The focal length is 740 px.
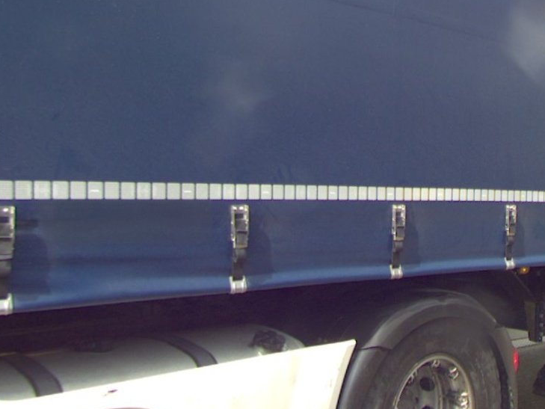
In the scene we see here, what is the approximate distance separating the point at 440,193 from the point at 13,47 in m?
1.79

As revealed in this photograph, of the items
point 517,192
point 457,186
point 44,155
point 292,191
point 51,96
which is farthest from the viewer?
point 517,192

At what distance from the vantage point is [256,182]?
8.36 ft

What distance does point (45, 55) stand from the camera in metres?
2.20

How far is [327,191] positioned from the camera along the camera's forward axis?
2751 mm

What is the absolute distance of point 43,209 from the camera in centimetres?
218

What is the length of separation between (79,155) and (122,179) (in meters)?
0.15

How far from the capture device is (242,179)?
253cm

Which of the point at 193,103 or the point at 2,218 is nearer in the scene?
the point at 2,218

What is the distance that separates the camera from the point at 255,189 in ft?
8.31

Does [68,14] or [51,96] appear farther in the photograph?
[68,14]

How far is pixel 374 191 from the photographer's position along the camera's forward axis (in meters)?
2.85

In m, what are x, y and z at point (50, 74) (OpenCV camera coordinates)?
(-0.64, -0.37, 2.20)

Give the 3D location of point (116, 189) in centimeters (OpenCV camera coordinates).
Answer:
(-45, -4, 220)

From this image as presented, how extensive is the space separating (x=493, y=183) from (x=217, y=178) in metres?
1.46

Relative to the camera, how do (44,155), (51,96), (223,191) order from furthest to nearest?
(223,191)
(44,155)
(51,96)

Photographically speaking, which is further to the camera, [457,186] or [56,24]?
[457,186]

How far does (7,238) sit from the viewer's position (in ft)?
7.21

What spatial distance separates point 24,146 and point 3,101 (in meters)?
0.14

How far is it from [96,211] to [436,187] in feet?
4.89

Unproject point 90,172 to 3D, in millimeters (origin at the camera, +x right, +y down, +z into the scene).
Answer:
(-544, -93, 2269)

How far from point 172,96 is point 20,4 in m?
0.53

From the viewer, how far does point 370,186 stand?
2.83 m
